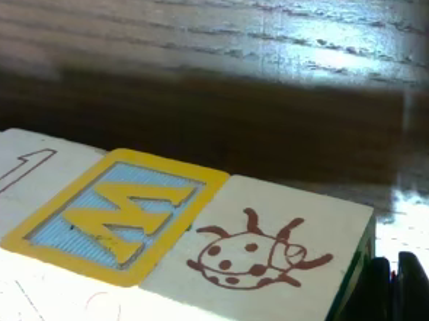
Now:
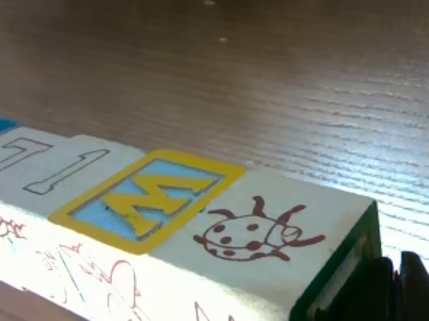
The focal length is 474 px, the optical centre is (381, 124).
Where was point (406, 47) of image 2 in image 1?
out of view
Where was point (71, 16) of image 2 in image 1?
out of view
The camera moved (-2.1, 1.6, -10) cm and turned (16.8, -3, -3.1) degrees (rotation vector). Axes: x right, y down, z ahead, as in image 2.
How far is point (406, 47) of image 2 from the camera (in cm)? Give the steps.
Same point in image 1: out of view, so can't triangulate
Estimated depth ≈ 19.3 cm
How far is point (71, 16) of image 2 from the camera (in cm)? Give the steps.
Same point in image 1: out of view, so can't triangulate
Estimated depth ≈ 23.6 cm
